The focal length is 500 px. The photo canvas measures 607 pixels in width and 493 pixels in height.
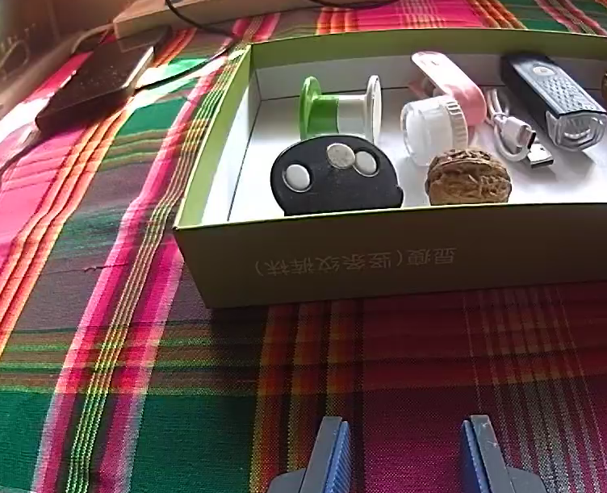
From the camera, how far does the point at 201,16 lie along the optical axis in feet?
1.360

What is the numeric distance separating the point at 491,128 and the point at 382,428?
15.6 centimetres

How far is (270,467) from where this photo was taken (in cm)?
12.3

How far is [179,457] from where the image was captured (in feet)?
0.424

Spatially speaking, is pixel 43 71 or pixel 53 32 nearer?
pixel 43 71

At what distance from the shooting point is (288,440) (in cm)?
12.8

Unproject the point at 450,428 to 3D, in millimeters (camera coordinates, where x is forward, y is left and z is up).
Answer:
(122, -38, -48)

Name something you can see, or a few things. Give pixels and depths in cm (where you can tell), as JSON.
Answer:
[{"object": "walnut", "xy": [469, 178], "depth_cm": 15.9}, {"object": "black bike light", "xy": [554, 102], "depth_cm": 19.2}, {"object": "white round brush", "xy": [433, 130], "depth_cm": 18.5}, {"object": "black key fob", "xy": [334, 178], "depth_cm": 17.4}, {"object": "green spool", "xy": [334, 110], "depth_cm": 20.1}, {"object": "USB cable", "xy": [517, 138]}]

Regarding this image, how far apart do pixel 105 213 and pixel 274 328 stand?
0.113m

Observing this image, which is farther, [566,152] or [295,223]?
[566,152]

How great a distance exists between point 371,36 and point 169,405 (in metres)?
0.195

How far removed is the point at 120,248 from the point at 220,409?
0.094 metres

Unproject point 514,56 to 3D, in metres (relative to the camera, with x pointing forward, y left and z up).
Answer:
(0.227, -0.103, 0.101)

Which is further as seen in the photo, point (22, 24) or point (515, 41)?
point (22, 24)

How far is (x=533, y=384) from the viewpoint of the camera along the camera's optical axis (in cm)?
12.5

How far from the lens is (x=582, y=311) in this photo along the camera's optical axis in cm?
13.9

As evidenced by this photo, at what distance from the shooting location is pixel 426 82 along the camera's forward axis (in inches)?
8.65

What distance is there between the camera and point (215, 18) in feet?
1.365
